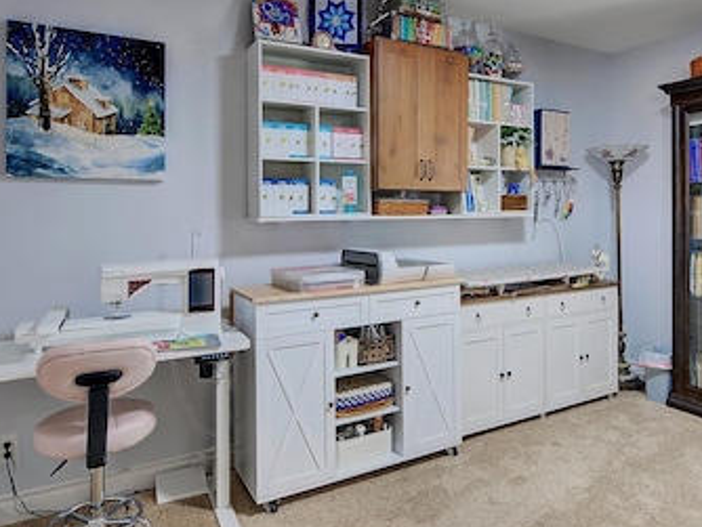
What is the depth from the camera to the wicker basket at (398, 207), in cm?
319.1
